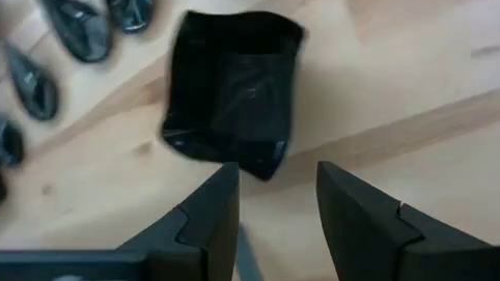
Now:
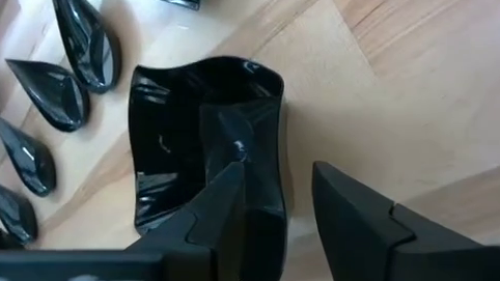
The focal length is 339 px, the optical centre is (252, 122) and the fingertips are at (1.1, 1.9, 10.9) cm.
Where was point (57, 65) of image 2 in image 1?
[85, 3]
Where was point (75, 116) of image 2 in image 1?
[96, 50]
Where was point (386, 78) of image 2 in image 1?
[369, 49]
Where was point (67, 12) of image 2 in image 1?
out of view
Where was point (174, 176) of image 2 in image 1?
[193, 108]
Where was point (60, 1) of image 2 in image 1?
out of view
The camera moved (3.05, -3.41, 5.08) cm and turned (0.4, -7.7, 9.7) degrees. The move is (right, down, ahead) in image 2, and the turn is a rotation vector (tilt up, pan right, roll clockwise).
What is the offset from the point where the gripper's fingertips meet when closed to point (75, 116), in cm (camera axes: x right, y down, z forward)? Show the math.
In image 1: (96, 50)
Lens distortion: small
Without the rotation = (96, 50) rotated by (-0.4, 7.7, -9.7) degrees = (139, 78)
Parallax in x = 139 - 75 = 64 px
Pixels from centre = 139 - 252 = -113 px
Depth = (focal length * move right - pixels from centre * move ahead) / parallax = (339 * 3.05 - (-113) * 5.08) / 64 = (1033.95 - (-574.04)) / 64 = 1607.99 / 64 = 25.1 cm
Right of the camera ~ -13.3 cm
Down from the camera ~ -0.4 cm
Offset = (right, down, depth) - fingertips = (-13.3, -0.4, 25.1) - (1.1, 1.9, 10.9) = (-14.4, -2.3, 14.2) cm
Would closing now pinch that exact spot? no
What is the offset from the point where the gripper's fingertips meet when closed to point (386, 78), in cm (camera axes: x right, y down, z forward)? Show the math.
In image 1: (369, 49)
Lens distortion: small
Without the rotation = (369, 49) rotated by (-0.4, 7.7, -9.7) degrees = (407, 24)
Parallax in y = 24 - 78 = -54 px
Pixels from centre = 24 - 122 = -98 px
Depth = (focal length * move down - pixels from centre * move ahead) / parallax = (339 * (-3.41) - (-98) * 5.08) / (-54) = (-1155.99 - (-497.84)) / (-54) = -658.15 / (-54) = 12.2 cm
Right of the camera = (x - centre x) * depth / focal length = (386 - 252) * 12.2 / 339 = 4.8 cm
Down from the camera = (y - centre y) * depth / focal length = (78 - 122) * 12.2 / 339 = -1.6 cm
Offset = (right, down, depth) - fingertips = (4.8, -1.6, 12.2) - (1.1, 1.9, 10.9) = (3.7, -3.5, 1.3) cm
Would closing now pinch that exact spot? no
